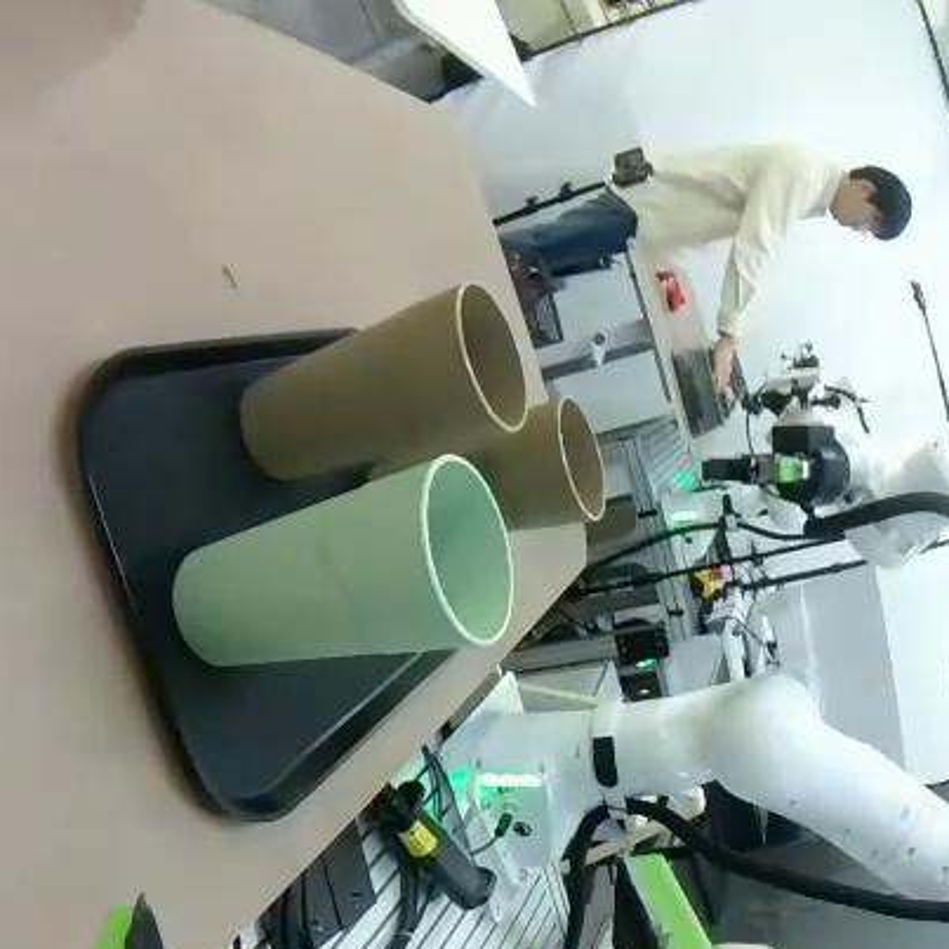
Suppose the image were accidentally flipped left-to-right. On which side of centre would the tray at (x=170, y=476) then be, left or right?
right
When a scanner sweeps this picture from top to bottom, does it reach the brown cup at (x=417, y=387) earlier than the mint cup at (x=396, y=566)?
yes
If you covered the half of the photo that doesn't show the part of the tray at (x=170, y=476), which half would stay visible, right or left?
left
